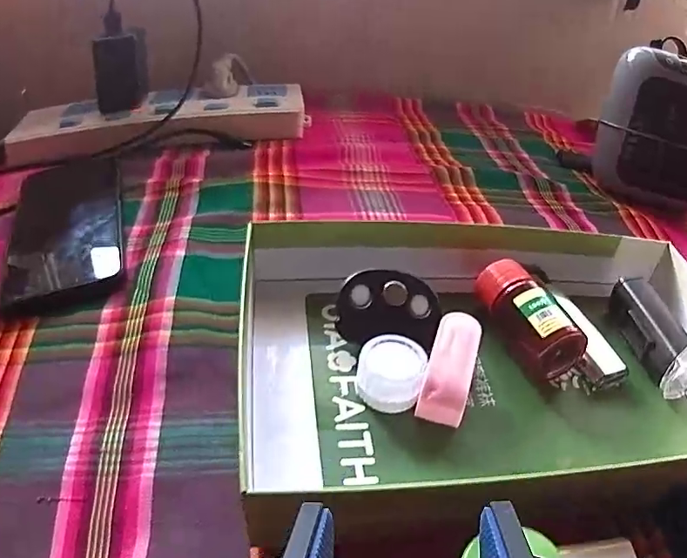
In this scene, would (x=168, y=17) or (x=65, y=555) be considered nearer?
(x=65, y=555)

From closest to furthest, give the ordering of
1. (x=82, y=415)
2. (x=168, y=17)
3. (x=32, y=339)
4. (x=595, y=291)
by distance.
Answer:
(x=82, y=415), (x=32, y=339), (x=595, y=291), (x=168, y=17)

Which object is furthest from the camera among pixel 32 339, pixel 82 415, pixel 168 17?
pixel 168 17

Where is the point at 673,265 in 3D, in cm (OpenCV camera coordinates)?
(19.2, -1.5, 27.3)

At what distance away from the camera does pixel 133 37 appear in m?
0.374

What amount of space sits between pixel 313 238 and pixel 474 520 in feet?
0.497

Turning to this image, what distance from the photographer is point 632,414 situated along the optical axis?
0.216 meters

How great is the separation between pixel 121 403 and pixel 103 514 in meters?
0.052

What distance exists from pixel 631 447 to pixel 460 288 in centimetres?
11.8

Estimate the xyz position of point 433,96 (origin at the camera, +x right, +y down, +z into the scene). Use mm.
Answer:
(88, -194, 535)

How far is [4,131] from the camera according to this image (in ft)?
1.590

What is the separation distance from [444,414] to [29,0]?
537 mm

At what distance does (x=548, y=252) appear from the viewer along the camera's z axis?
27.6 cm

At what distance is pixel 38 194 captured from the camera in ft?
1.064

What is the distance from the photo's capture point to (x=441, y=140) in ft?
1.473

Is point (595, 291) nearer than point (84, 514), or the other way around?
point (84, 514)

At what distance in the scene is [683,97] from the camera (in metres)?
0.345

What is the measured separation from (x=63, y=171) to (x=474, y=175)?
0.989 ft

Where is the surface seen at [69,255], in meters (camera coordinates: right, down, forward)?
(-0.152, -0.019, 0.271)

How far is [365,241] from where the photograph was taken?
0.862 ft

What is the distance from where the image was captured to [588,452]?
198mm

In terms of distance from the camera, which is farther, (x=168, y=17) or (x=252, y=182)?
(x=168, y=17)

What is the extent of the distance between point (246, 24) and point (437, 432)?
1.418 ft
